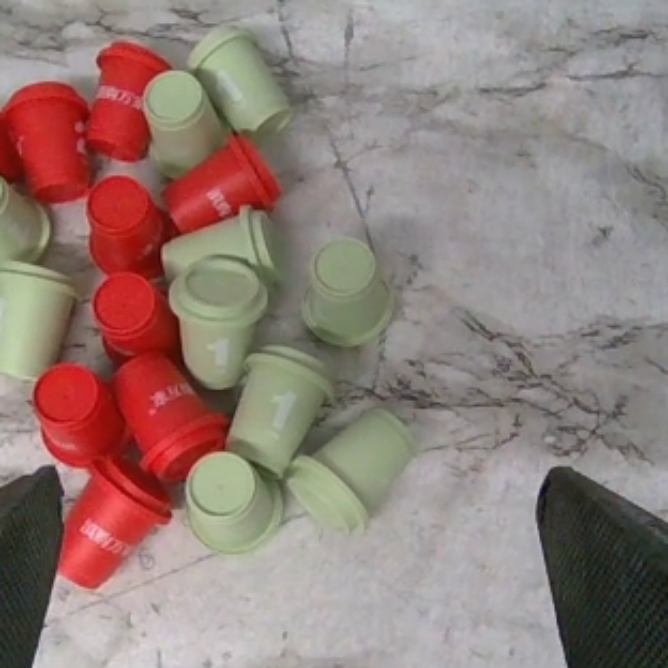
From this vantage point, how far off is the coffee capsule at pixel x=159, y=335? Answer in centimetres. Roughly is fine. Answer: Approx. 32 centimetres.
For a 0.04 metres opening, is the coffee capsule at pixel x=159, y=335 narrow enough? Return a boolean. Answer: True
